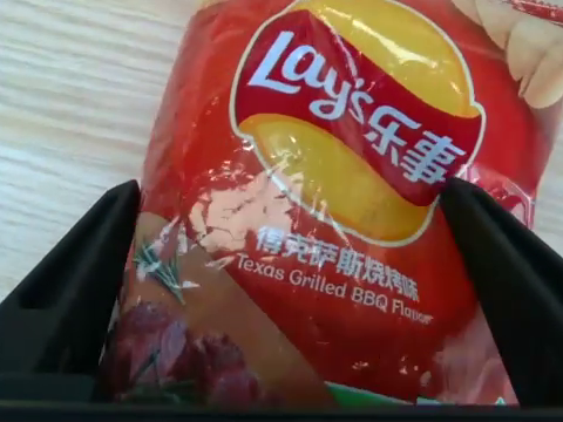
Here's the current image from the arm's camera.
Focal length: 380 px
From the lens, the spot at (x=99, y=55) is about 16.5 cm away.
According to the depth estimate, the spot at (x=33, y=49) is 16.2 cm from the camera.
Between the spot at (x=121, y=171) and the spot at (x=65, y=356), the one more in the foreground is the spot at (x=65, y=356).
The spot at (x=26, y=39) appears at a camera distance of 16.3 cm.
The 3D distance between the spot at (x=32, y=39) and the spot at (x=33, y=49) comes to 0.5 cm.
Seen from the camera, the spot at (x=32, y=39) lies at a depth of 16.3 cm.
